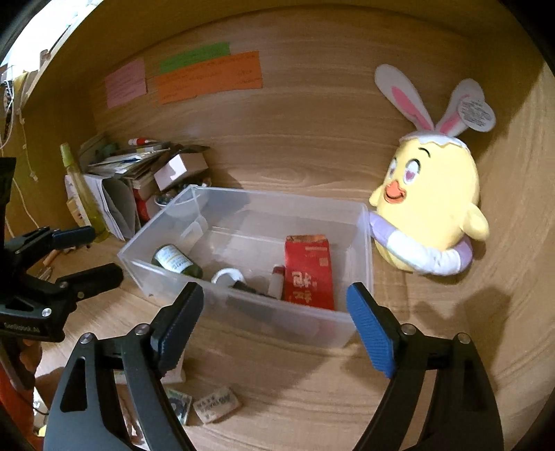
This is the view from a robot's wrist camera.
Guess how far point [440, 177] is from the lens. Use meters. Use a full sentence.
Point [440, 177] sits 0.164m from the camera.
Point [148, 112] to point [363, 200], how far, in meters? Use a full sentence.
The actual distance between point [148, 112] and point [363, 200] is close to 0.452m.
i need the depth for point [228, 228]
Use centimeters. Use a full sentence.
In this image, the depth of point [228, 228] is roughly 34.0cm.
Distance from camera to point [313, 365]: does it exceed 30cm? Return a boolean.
false
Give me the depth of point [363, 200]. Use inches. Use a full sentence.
Point [363, 200] is at a depth of 13.7in.
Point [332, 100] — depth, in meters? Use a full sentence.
From the lens, point [332, 100] is about 0.264m away.
